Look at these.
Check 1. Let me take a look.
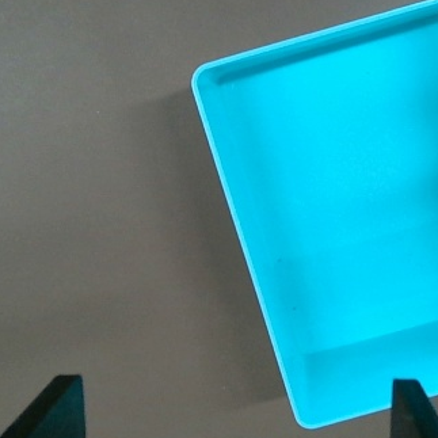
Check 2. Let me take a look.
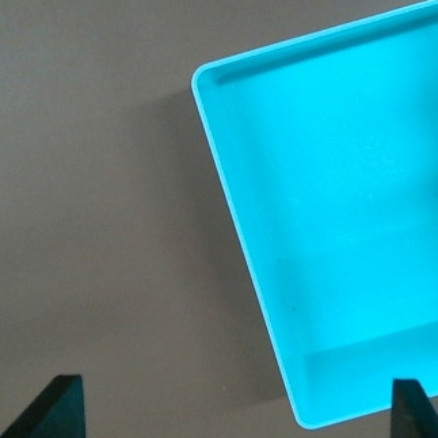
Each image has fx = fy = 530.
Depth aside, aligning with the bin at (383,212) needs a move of 0.11 metres right and 0.01 metres up.
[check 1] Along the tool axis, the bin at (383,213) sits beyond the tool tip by 0.33 metres.
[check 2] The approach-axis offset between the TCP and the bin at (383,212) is 0.33 metres.
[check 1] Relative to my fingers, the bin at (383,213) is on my right.
